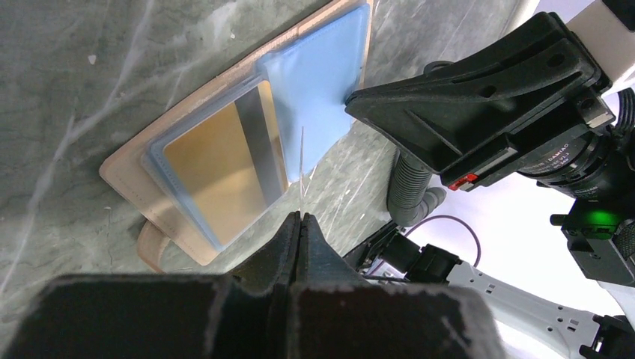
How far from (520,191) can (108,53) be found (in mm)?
835

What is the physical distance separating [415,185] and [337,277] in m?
0.35

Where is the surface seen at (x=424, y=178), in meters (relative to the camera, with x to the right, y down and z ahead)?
(0.132, -0.004, 0.393)

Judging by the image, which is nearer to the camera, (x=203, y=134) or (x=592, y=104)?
(x=203, y=134)

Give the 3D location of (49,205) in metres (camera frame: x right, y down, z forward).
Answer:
(-0.090, 0.008, 0.108)

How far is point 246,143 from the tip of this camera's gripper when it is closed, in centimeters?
4.5

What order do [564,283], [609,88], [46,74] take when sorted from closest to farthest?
1. [46,74]
2. [609,88]
3. [564,283]

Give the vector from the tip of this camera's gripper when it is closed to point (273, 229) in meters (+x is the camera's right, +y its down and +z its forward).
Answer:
(-0.027, 0.019, 0.100)

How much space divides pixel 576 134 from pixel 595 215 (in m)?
0.11

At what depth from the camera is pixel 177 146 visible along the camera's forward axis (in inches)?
4.88

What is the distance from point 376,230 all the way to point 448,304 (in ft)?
1.74

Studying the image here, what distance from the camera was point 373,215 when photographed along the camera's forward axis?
480 millimetres

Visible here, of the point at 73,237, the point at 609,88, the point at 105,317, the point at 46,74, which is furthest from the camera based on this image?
the point at 609,88

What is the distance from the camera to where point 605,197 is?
0.23 metres

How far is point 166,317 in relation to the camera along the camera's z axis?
0.03 metres

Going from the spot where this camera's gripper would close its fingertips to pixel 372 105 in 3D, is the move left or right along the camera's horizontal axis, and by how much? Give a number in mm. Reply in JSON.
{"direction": "right", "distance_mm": 41}

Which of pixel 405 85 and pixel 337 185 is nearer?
pixel 405 85

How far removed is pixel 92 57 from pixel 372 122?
15.7 centimetres

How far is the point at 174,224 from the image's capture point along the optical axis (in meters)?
0.15

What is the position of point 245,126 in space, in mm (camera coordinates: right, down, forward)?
(-32, -25, 146)

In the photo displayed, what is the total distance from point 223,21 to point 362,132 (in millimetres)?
179

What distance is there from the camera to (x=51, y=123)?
9.6 cm

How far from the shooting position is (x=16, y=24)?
0.261 ft

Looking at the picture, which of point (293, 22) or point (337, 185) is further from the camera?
point (337, 185)

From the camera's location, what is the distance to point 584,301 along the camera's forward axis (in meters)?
0.71

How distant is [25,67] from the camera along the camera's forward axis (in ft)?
0.28

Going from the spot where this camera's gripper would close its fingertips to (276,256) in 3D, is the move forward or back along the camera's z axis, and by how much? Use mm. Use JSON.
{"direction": "back", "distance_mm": 57}
